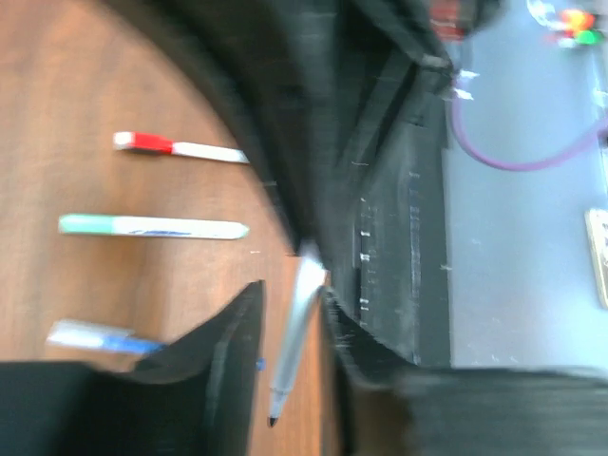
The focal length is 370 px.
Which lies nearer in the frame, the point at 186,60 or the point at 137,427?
the point at 137,427

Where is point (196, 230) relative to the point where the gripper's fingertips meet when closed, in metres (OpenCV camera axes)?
(-0.078, -0.025, 0.132)

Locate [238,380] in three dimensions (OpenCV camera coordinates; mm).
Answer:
(-18, 37, 92)

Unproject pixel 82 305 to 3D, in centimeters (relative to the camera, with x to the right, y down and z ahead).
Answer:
(-14.9, 4.9, 24.0)

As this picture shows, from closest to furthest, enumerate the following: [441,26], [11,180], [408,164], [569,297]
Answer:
[441,26]
[11,180]
[408,164]
[569,297]

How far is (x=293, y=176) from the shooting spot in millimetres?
111

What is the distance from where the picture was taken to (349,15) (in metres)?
0.090

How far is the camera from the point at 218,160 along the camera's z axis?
306 millimetres

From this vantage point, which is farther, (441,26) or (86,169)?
(86,169)

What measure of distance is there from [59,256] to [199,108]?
155 mm

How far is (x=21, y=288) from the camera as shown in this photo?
22.6 centimetres

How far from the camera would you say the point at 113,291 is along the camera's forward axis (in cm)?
25.0

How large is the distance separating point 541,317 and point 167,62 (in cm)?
51.8

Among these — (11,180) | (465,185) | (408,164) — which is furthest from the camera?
(465,185)

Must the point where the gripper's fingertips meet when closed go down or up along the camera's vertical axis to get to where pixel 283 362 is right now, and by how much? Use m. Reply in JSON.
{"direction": "down", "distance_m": 0.028}

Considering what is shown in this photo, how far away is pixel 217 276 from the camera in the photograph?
28.6cm

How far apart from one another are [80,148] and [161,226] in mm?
78

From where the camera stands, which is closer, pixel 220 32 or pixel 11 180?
pixel 220 32

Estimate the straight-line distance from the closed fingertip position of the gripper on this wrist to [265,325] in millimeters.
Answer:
160

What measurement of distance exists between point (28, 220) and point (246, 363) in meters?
0.214

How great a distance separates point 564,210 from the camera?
543 mm

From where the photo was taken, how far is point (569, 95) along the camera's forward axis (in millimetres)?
630

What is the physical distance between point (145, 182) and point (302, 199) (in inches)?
7.87

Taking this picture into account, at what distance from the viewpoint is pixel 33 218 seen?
0.237 meters

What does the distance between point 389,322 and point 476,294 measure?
0.429ft

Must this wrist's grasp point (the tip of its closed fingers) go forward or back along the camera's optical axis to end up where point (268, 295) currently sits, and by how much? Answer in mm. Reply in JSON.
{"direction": "forward", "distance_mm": 155}

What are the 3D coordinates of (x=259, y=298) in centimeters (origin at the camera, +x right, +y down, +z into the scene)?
(-1.8, 2.4, 13.0)
